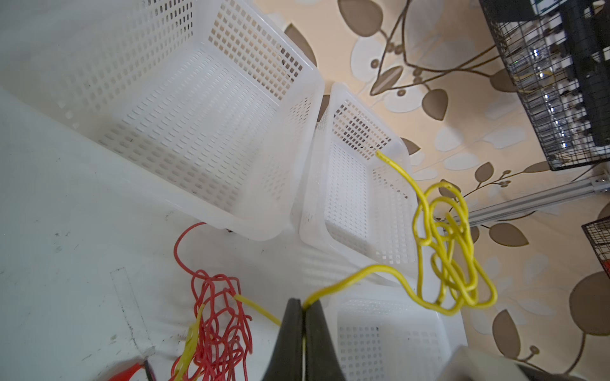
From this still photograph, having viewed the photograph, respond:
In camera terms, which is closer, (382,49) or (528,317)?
(382,49)

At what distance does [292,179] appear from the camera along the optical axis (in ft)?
0.902

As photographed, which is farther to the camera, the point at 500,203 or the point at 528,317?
the point at 500,203

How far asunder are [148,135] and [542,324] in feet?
3.098

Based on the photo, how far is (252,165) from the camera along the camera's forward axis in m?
0.364

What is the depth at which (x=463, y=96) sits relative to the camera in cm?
44.8

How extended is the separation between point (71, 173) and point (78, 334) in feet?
0.498

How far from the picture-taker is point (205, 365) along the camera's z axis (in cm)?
23.0

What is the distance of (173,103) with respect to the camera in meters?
0.320

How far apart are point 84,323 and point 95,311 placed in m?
0.010

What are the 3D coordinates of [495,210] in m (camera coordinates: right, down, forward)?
(0.627, 0.060, 0.696)

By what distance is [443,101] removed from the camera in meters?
0.462

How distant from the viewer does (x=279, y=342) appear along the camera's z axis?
0.224 feet

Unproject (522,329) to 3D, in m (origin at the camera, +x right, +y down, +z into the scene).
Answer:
(0.583, 0.349, 0.567)

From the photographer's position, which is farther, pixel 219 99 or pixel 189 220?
pixel 219 99

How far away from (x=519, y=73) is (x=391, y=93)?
0.748 feet

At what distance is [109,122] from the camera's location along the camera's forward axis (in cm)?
25.9

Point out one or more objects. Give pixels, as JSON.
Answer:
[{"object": "red cable", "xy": [217, 317]}, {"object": "yellow cable", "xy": [442, 251]}]
